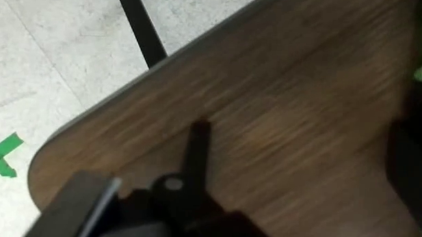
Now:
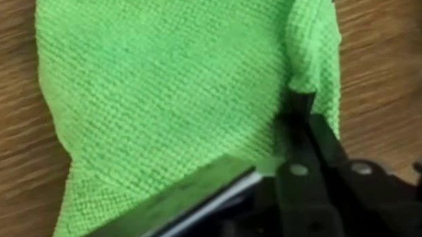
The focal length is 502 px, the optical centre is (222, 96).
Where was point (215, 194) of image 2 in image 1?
on the gripper
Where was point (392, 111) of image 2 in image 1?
out of view
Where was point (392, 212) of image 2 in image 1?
on the gripper
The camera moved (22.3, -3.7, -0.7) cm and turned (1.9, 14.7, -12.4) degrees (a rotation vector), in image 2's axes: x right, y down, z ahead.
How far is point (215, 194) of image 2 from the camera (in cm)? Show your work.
In image 1: it moves with the camera, so can't triangulate
Depth by eye ≈ 11.1 cm
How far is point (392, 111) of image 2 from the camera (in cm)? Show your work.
In image 1: out of view, so can't triangulate
Depth by eye ≈ 24.5 cm
